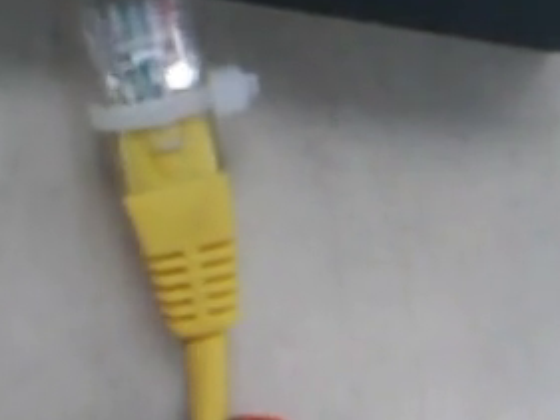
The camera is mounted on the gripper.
(1) What's the z-distance of the surface at (60, 257) from the camera, in centimeters?
Solution: The camera is separated from the surface at (60, 257) by 11.8cm.
(2) Tell me if the surface at (66, 98) is nearer to the camera than 6.7cm.
Solution: no
(3) whether the surface at (323, 363) is farther from the viewer than the surface at (212, 200)
Solution: yes
